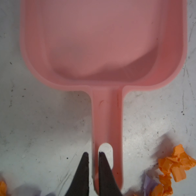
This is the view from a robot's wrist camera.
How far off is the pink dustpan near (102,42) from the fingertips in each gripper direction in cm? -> right: 1.0, up: 8.3, forward: 6.9
